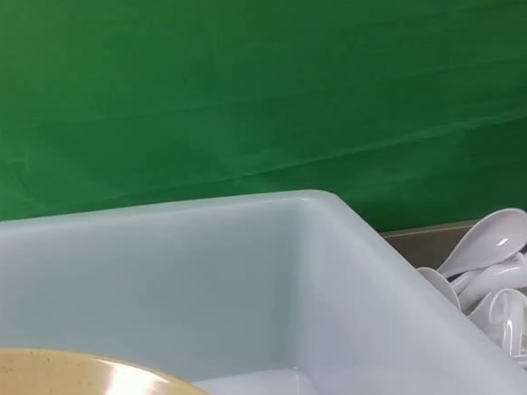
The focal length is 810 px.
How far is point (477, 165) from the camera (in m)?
0.708
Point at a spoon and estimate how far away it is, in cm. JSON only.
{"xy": [497, 237], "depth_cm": 69.2}
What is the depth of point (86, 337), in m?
0.641
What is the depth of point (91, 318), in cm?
63.5
